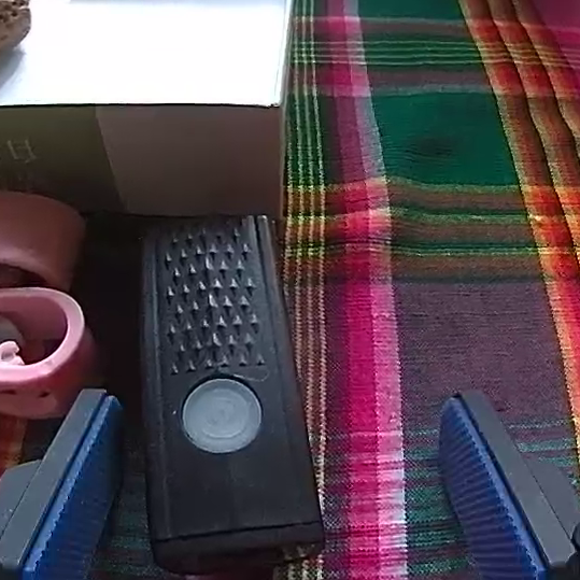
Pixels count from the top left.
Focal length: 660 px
After an up-down flip of the picture, where would the pink clip near (2, 236) sit relative to the black remote near (224, 415): right or left?
left
Say the pink clip near (2, 236) is blown leftward. Does it drift toward the edge or the middle of the image?
the edge
Reading the picture downward from its upper edge, which comes last, the black remote near (224, 415) or the pink clip near (2, 236)?
the black remote
